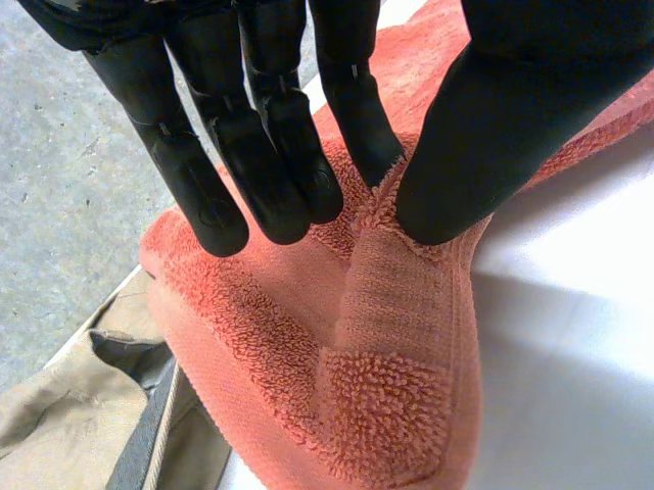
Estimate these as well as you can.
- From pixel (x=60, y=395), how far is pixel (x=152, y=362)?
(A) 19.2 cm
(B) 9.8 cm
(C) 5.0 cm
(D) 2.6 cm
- C
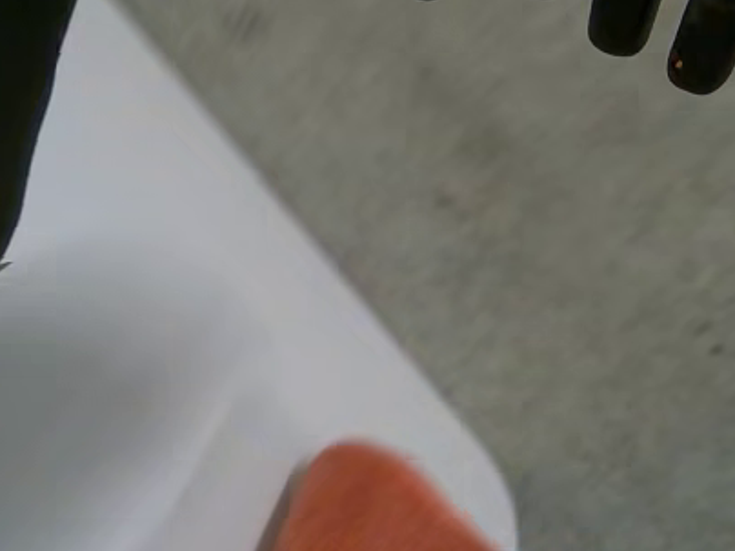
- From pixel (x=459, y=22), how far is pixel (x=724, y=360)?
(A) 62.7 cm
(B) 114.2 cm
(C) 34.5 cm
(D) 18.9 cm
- C
